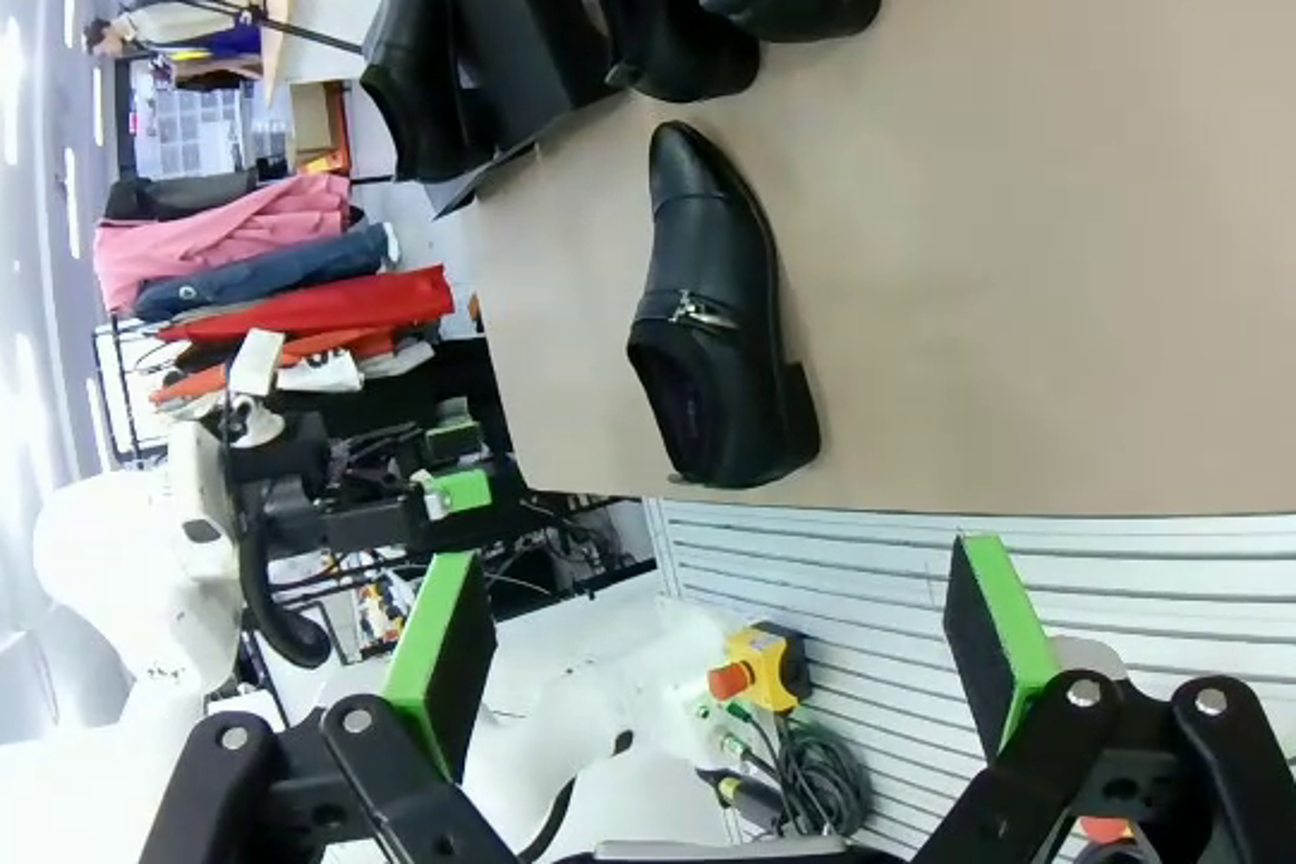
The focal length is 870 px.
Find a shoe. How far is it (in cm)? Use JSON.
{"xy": [734, 408], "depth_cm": 56.4}
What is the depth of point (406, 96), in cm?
74.7
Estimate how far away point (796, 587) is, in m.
0.90
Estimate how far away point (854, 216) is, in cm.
53.2
